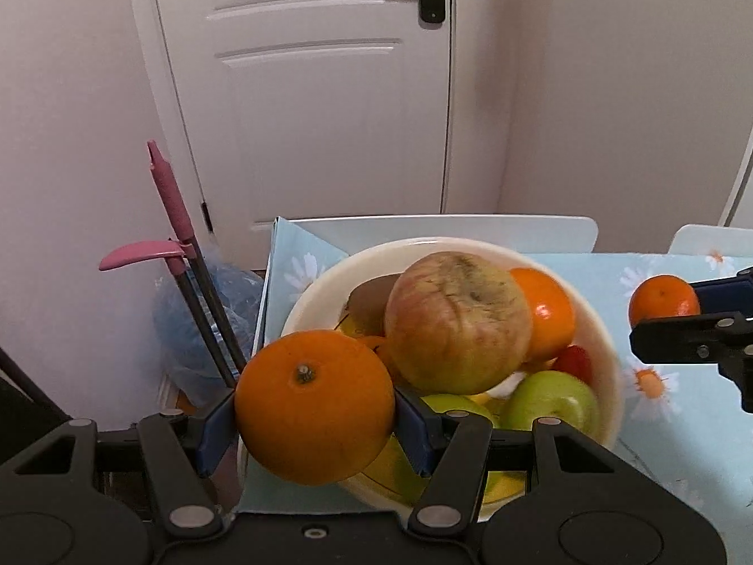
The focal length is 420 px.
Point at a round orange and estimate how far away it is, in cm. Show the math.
Position in the image: (314, 406)
Edges: (235, 420), (394, 395)
Size in the image = sqrt((394 - 235)^2 + (420 - 395)^2) = 161 px
True size ≈ 5.1 cm
Distance = focal length * true size / size in the image = 420 * 5.1 / 161 = 13.3 cm
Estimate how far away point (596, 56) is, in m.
0.560
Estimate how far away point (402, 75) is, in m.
0.984
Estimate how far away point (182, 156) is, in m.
1.162
